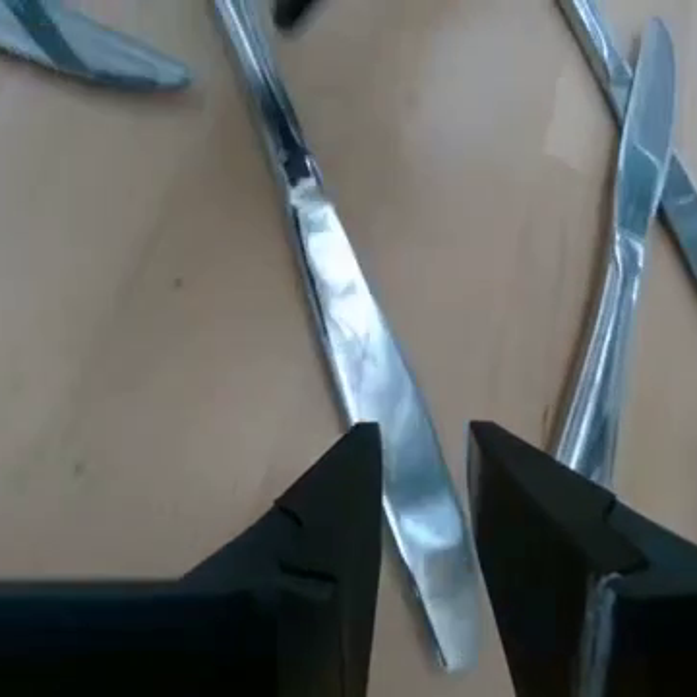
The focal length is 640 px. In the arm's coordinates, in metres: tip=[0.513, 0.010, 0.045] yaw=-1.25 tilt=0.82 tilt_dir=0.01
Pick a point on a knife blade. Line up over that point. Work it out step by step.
Knife blade: at (370, 390)
Where the gripper would land: (356, 498)
Offset right in the image ≈ 0.002 m
Offset up in the image ≈ 0.026 m
Image right, in the arm's axes = (cos(yaw), sin(yaw)) = (cos(-1.25), sin(-1.25)) = (0.315, -0.949)
Image up, in the arm's axes = (-sin(yaw), cos(yaw)) = (0.949, 0.315)
Move = offset right × image right + offset up × image up = 0.002 × (0.315, -0.949) + 0.026 × (0.949, 0.315) = (0.025, 0.006) m
New position = tip + move = (0.513, 0.010) + (0.025, 0.006) = (0.538, 0.016) m
Length of the move = √(0.025² + 0.006²) = 0.026 m
Lined up already (within 0.02 m)? 0.026 ≥ 0.02, so no
